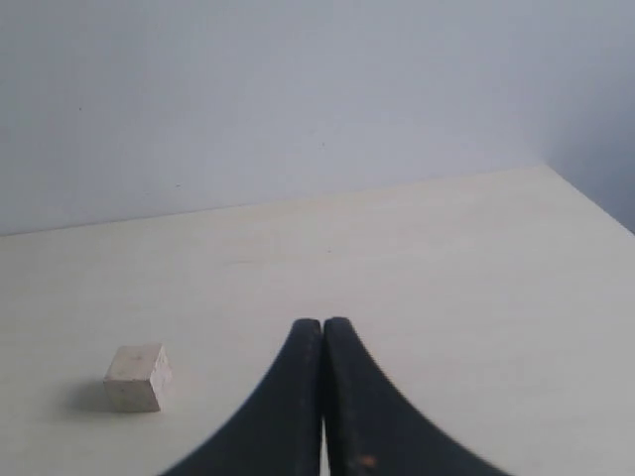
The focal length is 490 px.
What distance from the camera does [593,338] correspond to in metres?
0.45

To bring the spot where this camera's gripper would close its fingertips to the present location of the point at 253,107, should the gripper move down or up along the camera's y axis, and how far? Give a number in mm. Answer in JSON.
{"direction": "up", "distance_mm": 176}

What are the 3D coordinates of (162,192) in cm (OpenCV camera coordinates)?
(-21.2, -3.6, 67.7)

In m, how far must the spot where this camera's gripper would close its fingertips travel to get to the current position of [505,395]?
0.34

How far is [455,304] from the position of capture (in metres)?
0.50

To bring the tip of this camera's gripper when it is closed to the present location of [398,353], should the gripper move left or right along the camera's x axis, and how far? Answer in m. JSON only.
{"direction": "right", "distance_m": 0.074}

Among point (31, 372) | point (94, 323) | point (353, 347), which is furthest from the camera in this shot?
point (94, 323)

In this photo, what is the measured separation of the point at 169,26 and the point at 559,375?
0.54 m

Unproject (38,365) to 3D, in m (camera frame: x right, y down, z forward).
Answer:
(-0.264, 0.140, 0.469)

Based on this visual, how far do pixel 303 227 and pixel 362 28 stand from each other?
10.11 inches

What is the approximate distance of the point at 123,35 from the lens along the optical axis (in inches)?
22.21

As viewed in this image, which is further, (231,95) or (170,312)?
(231,95)

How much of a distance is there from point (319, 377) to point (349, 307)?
0.41m

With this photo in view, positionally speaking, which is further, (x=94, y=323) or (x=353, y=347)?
(x=94, y=323)

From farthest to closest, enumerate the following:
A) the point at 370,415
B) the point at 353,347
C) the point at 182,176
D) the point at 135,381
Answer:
1. the point at 182,176
2. the point at 135,381
3. the point at 353,347
4. the point at 370,415

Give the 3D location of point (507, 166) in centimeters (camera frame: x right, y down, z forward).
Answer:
(28.2, -7.8, 72.5)

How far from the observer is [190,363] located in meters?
0.46

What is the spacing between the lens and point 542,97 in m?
0.67

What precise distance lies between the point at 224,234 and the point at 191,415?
0.27m

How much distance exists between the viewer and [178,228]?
66.2 centimetres

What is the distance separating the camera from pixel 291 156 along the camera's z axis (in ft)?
2.20

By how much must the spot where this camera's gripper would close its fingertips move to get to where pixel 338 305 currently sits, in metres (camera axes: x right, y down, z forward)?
(0.022, 0.057, 0.388)

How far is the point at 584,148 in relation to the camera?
724 millimetres

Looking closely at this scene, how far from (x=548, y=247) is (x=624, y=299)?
0.10m

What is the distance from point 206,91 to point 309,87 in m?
0.13

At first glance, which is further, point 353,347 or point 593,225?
point 593,225

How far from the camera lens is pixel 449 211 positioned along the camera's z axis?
64.4cm
